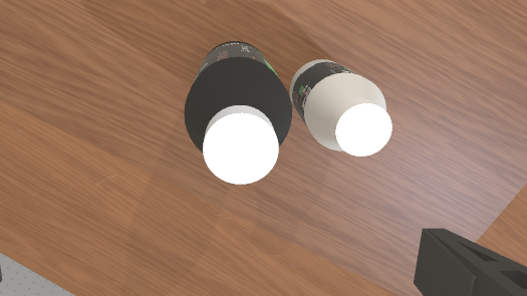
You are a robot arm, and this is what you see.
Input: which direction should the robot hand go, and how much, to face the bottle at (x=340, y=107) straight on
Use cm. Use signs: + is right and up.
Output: (+7.3, +1.4)
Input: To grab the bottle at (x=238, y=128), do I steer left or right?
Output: right
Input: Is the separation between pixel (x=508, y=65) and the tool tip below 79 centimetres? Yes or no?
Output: yes
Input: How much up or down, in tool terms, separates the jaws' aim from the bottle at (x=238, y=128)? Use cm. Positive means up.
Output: +1.9
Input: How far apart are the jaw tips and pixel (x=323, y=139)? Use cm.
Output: 16.2
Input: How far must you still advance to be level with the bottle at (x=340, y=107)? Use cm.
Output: 12.8
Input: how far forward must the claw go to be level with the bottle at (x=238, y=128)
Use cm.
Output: 5.9
